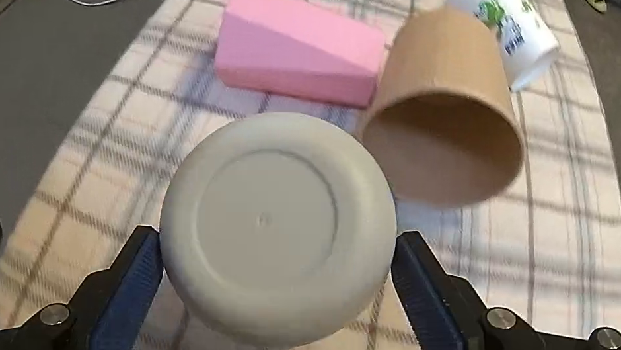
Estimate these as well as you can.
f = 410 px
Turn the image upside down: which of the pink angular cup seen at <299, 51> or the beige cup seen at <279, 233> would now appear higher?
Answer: The beige cup
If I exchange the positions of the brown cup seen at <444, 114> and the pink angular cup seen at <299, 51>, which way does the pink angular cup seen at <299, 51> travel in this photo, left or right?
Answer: Right
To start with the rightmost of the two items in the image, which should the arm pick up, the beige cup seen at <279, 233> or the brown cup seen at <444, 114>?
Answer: The brown cup
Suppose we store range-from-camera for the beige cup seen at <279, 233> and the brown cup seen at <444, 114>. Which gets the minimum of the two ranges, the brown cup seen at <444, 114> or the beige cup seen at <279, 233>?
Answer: The beige cup
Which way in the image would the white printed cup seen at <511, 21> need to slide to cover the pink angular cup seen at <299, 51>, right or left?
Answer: Left
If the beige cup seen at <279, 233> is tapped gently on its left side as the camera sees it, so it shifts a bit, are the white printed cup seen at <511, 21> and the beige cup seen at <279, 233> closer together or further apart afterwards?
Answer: Closer together
